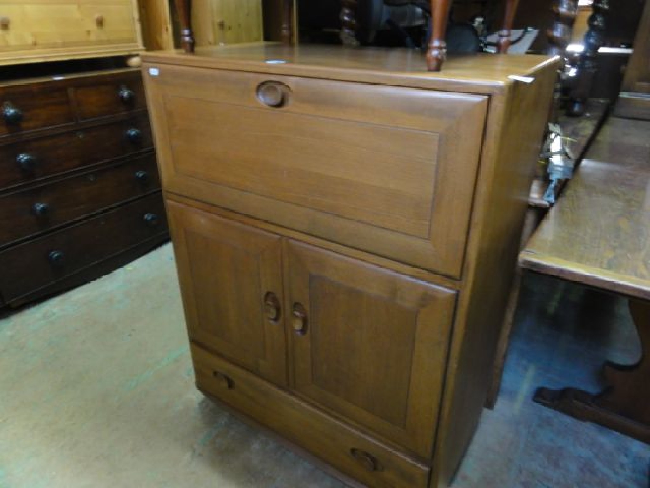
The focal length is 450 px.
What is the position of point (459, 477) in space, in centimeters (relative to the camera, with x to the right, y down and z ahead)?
(36, 63, 122)

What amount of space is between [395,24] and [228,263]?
3.19 ft

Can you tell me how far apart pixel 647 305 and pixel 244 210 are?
1065mm

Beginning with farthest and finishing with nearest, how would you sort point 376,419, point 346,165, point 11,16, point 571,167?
point 11,16 → point 571,167 → point 376,419 → point 346,165

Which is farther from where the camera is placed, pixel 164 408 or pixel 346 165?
pixel 164 408

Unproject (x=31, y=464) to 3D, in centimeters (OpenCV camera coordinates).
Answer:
(-81, 61, 126)

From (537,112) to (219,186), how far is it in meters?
0.65

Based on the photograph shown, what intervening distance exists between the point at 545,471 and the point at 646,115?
1.90 m

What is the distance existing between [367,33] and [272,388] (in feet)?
3.76

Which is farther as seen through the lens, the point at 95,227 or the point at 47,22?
the point at 95,227

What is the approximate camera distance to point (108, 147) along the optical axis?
6.51 feet

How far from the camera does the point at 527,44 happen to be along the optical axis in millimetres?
1527

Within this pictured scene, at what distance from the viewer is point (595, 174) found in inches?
61.5

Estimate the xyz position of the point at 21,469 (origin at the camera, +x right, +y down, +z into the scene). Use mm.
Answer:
(-829, 615, 1242)

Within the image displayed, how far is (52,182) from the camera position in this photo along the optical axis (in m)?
1.83

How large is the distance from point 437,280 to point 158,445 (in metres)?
1.01

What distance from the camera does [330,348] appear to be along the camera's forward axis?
3.25 feet

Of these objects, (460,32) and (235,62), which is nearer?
(235,62)

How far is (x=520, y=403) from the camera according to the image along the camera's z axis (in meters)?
1.46

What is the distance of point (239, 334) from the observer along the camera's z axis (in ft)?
3.81

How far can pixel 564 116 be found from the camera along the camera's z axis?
84.1 inches

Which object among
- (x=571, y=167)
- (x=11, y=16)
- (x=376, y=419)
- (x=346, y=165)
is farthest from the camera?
(x=11, y=16)

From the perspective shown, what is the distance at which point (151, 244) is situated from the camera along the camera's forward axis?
7.63ft
